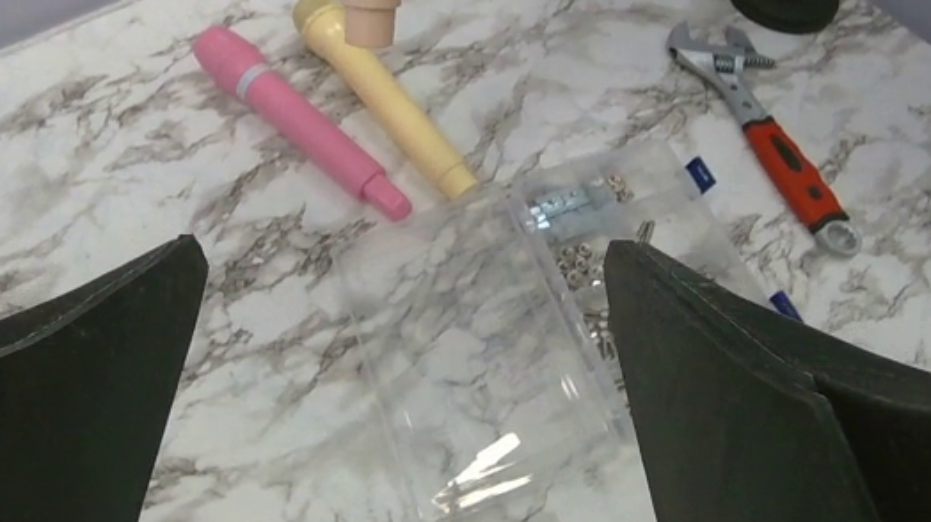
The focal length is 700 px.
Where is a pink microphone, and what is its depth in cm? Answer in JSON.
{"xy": [230, 59], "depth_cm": 56.7}
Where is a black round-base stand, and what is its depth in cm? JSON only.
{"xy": [798, 6], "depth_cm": 67.2}
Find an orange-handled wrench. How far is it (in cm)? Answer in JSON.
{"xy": [720, 63], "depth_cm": 62.8}
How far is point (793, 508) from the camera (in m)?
0.074
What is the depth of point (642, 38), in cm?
65.7
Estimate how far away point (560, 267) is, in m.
0.520
